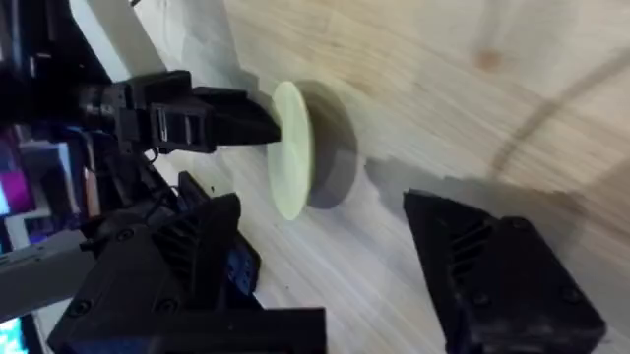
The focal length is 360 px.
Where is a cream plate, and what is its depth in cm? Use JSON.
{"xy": [292, 148], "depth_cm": 29.7}
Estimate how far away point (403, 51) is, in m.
0.23
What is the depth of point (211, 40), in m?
0.40
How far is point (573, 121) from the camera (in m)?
0.17
